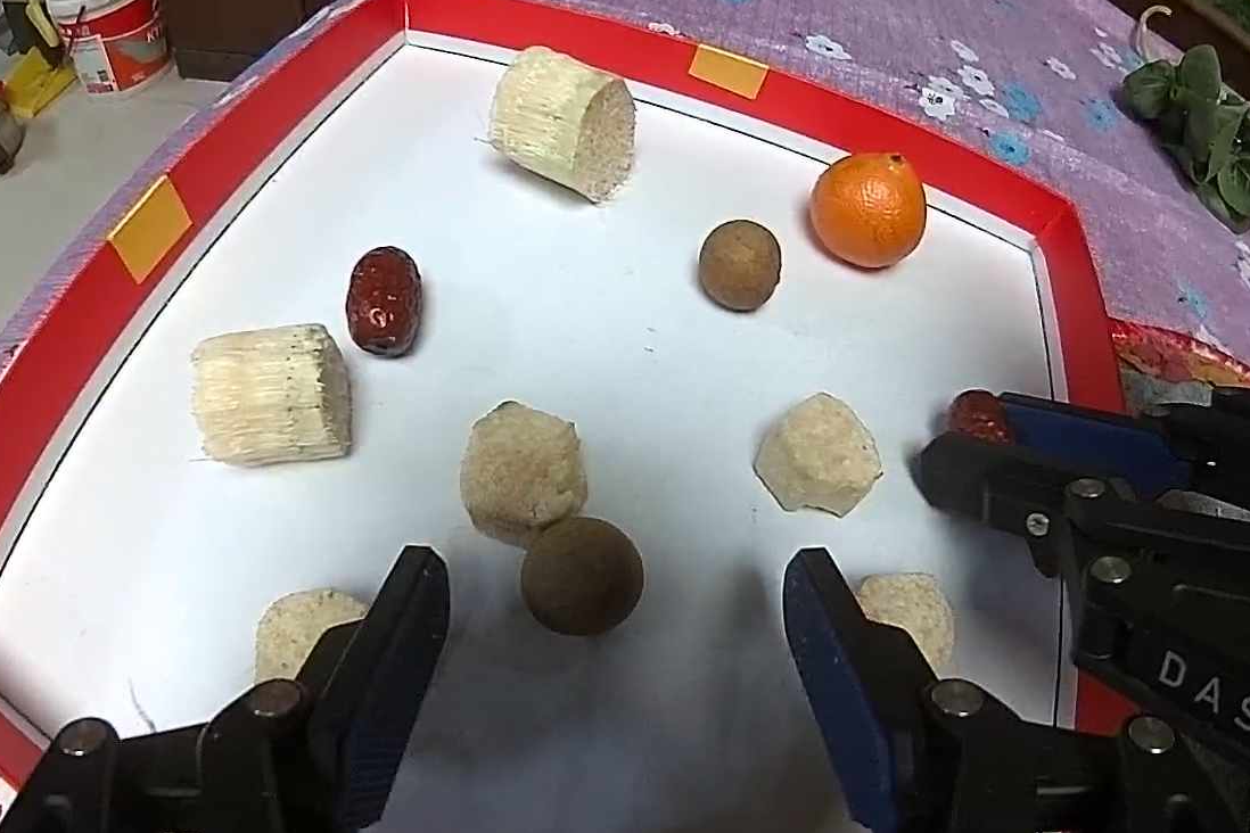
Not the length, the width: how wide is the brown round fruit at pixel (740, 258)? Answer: about 20 mm
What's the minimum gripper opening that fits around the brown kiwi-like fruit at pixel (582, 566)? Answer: about 22 mm
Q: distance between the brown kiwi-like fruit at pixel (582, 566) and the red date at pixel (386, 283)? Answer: about 78 mm
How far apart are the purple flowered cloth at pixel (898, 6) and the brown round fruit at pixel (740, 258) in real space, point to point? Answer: about 285 mm
